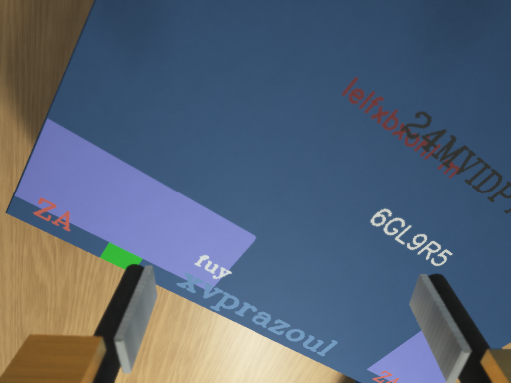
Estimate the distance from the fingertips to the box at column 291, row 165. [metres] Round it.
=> 0.05 metres.
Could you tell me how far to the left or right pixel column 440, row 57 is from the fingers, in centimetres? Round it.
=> 5 centimetres to the right.
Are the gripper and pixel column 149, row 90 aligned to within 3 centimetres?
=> Nope.
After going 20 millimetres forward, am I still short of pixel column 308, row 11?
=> Yep.
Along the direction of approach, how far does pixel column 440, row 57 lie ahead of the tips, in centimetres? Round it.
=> 4 centimetres.
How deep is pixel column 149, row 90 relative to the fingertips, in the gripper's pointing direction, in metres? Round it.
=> 0.04 metres.
